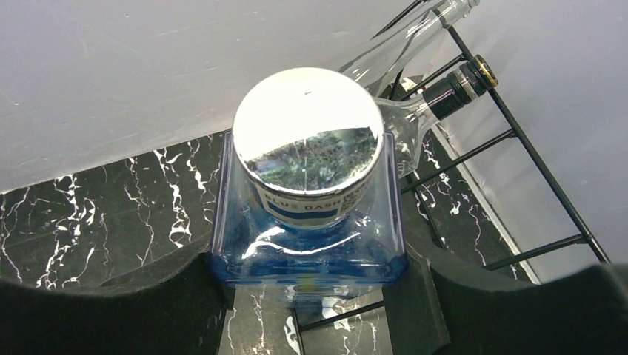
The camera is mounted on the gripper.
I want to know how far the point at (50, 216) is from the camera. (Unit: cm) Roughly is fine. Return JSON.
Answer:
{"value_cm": 40}
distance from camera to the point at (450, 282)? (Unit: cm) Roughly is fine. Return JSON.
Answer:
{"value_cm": 7}
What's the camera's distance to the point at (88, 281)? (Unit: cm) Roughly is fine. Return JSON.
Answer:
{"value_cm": 37}
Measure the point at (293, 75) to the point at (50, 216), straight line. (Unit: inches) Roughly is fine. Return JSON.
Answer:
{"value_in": 18}
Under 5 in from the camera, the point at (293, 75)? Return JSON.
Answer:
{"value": true}
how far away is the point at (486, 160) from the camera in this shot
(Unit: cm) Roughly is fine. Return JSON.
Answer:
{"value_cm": 46}
